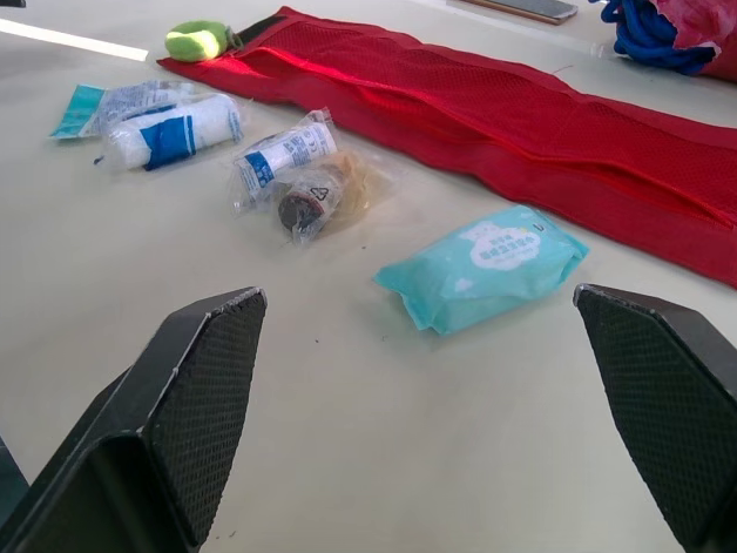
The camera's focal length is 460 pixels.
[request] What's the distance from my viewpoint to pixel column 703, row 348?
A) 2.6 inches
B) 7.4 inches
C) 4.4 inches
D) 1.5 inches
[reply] A
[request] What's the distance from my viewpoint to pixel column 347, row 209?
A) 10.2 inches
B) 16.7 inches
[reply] A
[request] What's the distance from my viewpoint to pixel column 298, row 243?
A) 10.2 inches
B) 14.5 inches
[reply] A
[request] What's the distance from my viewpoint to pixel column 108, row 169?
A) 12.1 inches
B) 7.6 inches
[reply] A
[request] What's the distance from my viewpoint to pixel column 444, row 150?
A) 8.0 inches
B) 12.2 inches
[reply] B
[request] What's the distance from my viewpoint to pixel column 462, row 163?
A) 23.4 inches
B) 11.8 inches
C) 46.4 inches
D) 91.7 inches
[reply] B
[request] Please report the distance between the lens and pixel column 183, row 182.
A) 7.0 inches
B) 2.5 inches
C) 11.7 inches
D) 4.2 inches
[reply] C
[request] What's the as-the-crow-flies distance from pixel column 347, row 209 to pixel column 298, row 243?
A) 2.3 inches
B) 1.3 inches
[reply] B
